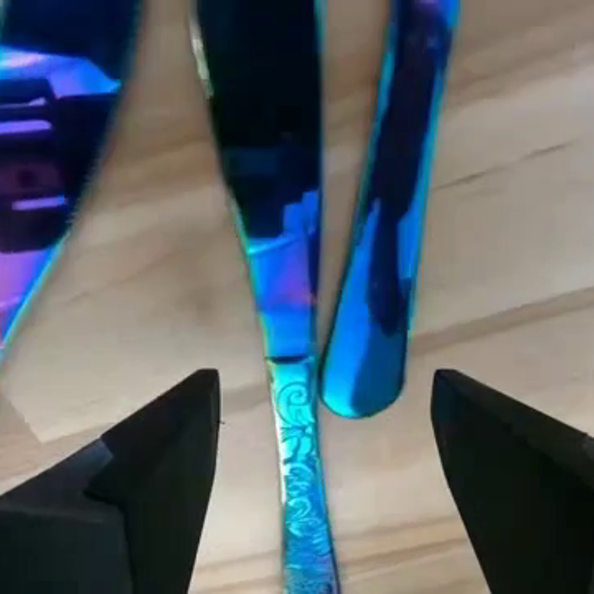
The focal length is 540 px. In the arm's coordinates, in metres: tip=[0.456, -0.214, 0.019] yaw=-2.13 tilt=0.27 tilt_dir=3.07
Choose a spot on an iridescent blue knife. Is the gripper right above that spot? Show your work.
Iridescent blue knife: at (365, 355)
Spot straight below the gripper: (316, 351)
Offset right in the picture: about 0.010 m
Offset up in the picture: about -0.002 m
Picture right, in the arm's axes = (cos(yaw), sin(yaw)) = (cos(-2.13), sin(-2.13)) = (-0.531, -0.848)
Picture up, in the arm's axes = (-sin(yaw), cos(yaw)) = (0.848, -0.531)
Move = offset right * picture right + offset up * picture up = 0.010 * (-0.531, -0.848) + (-0.002) * (0.848, -0.531) = (-0.007, -0.007) m
Target = tip + move = (0.456, -0.214) + (-0.007, -0.007) = (0.449, -0.221) m
Distance to move = sqrt((-0.007)^2 + (-0.007)^2) = 0.010 m
Lined up (within 0.02 m)? 0.010 < 0.02, so yes
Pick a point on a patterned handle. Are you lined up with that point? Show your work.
Patterned handle: at (311, 568)
Spot straight below the gripper: (316, 351)
Offset right in the picture: about 0.000 m
Offset up in the picture: about -0.084 m
Picture right, in the arm's axes = (cos(yaw), sin(yaw)) = (cos(-2.13), sin(-2.13)) = (-0.531, -0.848)
Picture up, in the arm's axes = (-sin(yaw), cos(yaw)) = (0.848, -0.531)
Move = offset right * picture right + offset up * picture up = 0.000 * (-0.531, -0.848) + (-0.084) * (0.848, -0.531) = (-0.071, 0.045) m
Target = tip + move = (0.456, -0.214) + (-0.071, 0.045) = (0.385, -0.169) m
Distance to move = sqrt((-0.071)^2 + 0.045^2) = 0.084 m
Lined up (within 0.02 m)? 0.084 >= 0.02, so no
